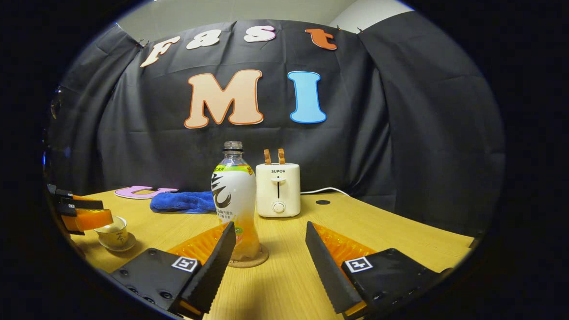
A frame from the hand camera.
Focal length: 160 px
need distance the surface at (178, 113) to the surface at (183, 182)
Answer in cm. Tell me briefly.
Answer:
distance from the surface at (178, 113) to the surface at (183, 182) is roughly 40.0 centimeters
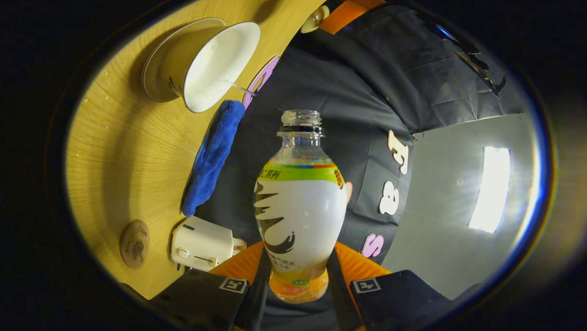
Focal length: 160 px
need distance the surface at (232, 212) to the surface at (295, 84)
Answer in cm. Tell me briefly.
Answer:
distance from the surface at (232, 212) to the surface at (295, 84) is roughly 78.1 centimeters
